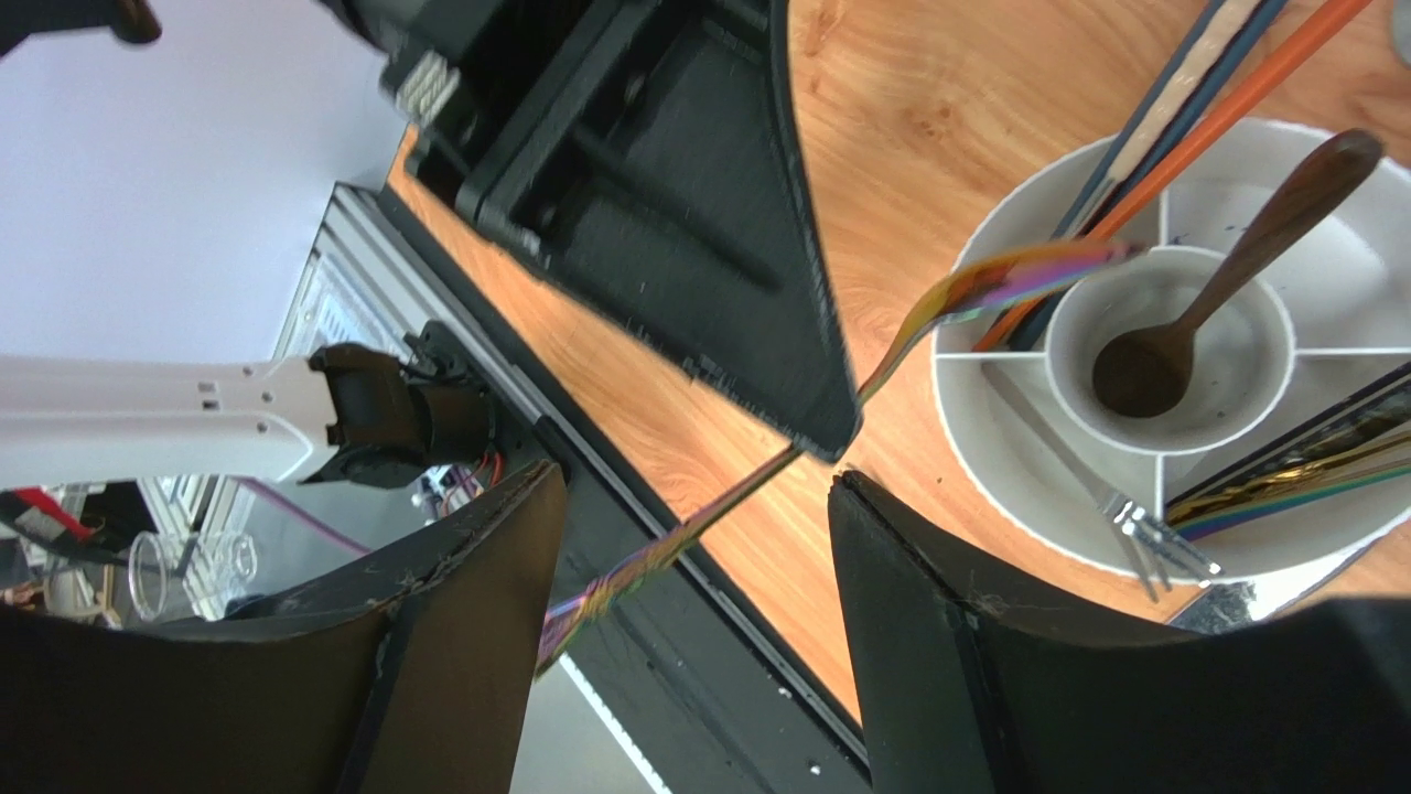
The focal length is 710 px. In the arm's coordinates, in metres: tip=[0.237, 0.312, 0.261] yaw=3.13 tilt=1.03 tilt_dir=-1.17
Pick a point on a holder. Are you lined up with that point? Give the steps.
Holder: at (978, 433)
Going straight down, the gripper lands at: (977, 436)
Error right in the picture ≈ 0.020 m
Error up in the picture ≈ 0.004 m
Picture right, in the arm's axes = (cos(yaw), sin(yaw)) = (cos(3.13), sin(3.13)) = (-1.000, 0.012)
Picture up, in the arm's axes = (-sin(yaw), cos(yaw)) = (-0.012, -1.000)
Move = error right × picture right + error up × picture up = 0.020 × (-1.000, 0.012) + 0.004 × (-0.012, -1.000) = (-0.020, -0.004) m
New position = tip + move = (0.237, 0.312) + (-0.020, -0.004) = (0.217, 0.308) m
Distance to move = √((-0.020)² + (-0.004)²) = 0.02040 m
Lined up (within 0.02 m)? 0.02040 ≥ 0.02, so no
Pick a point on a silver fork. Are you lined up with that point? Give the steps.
Silver fork: at (1094, 489)
Going straight down, the gripper lands at: (977, 436)
Error right in the picture ≈ 0.058 m
Error up in the picture ≈ -0.015 m
Picture right, in the arm's axes = (cos(yaw), sin(yaw)) = (cos(3.13), sin(3.13)) = (-1.000, 0.012)
Picture up, in the arm's axes = (-sin(yaw), cos(yaw)) = (-0.012, -1.000)
Move = error right × picture right + error up × picture up = 0.058 × (-1.000, 0.012) + (-0.015) × (-0.012, -1.000) = (-0.058, 0.016) m
New position = tip + move = (0.237, 0.312) + (-0.058, 0.016) = (0.179, 0.328) m
Distance to move = √((-0.058)² + 0.016²) = 0.060 m
Lined up (within 0.02 m)? 0.060 ≥ 0.02, so no
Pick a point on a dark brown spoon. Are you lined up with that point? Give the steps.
Dark brown spoon: at (1242, 253)
Going straight down, the gripper lands at: (977, 436)
Error right in the picture ≈ 0.099 m
Error up in the picture ≈ 0.054 m
Picture right, in the arm's axes = (cos(yaw), sin(yaw)) = (cos(3.13), sin(3.13)) = (-1.000, 0.012)
Picture up, in the arm's axes = (-sin(yaw), cos(yaw)) = (-0.012, -1.000)
Move = error right × picture right + error up × picture up = 0.099 × (-1.000, 0.012) + 0.054 × (-0.012, -1.000) = (-0.100, -0.053) m
New position = tip + move = (0.237, 0.312) + (-0.100, -0.053) = (0.137, 0.259) m
Distance to move = √((-0.100)² + (-0.053)²) = 0.113 m
Lined up (within 0.02 m)? 0.113 ≥ 0.02, so no
